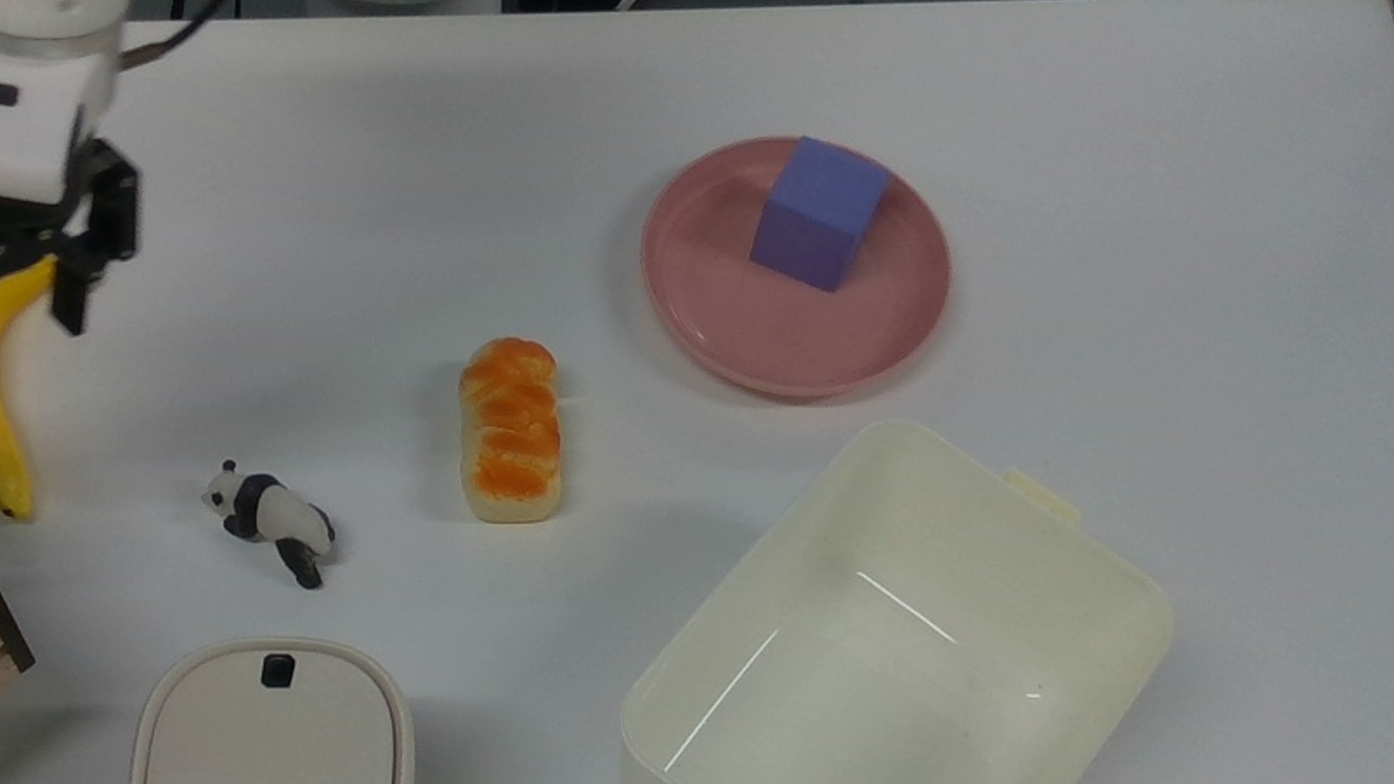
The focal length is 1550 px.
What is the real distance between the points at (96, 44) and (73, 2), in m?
0.02
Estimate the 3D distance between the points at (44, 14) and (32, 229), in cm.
14.1
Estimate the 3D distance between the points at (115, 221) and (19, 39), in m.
0.17
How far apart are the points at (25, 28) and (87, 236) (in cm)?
18.8
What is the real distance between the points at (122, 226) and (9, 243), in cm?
7.6
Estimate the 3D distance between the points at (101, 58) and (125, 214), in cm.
14.8
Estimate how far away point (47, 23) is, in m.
0.59
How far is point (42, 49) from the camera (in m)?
0.60
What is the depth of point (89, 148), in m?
0.67
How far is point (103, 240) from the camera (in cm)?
77.1
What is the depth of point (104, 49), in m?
0.61
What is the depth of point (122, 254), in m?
0.78
